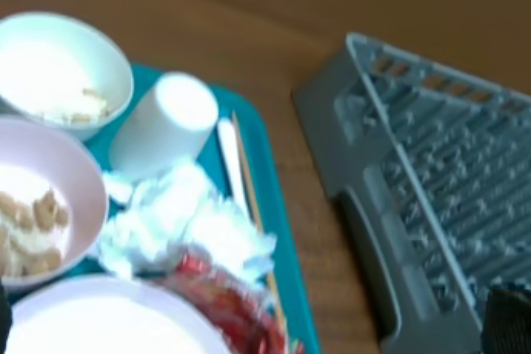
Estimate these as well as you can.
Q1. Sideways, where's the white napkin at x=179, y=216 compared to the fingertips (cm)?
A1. Left: 5 centimeters

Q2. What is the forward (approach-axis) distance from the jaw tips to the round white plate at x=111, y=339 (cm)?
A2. 16 centimeters

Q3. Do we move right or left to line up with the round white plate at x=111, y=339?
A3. Left

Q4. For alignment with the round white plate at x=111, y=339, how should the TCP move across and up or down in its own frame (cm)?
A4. Left: 9 centimeters / down: 20 centimeters

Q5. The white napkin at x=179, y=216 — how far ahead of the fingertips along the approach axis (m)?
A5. 0.25 meters

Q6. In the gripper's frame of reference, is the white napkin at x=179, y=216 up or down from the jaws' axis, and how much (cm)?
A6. Down: 16 centimeters

